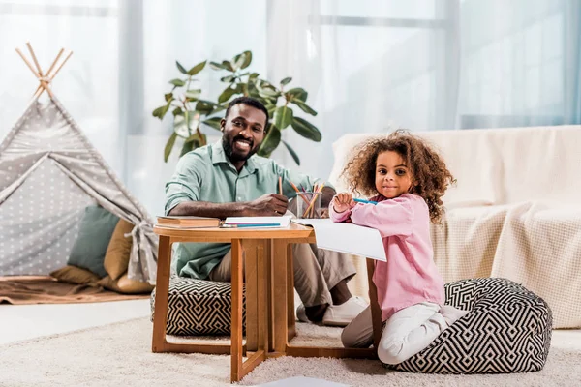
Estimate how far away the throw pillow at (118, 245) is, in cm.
349.6
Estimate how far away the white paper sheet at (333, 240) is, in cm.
174.6
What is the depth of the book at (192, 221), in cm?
189.1
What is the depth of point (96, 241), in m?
3.65
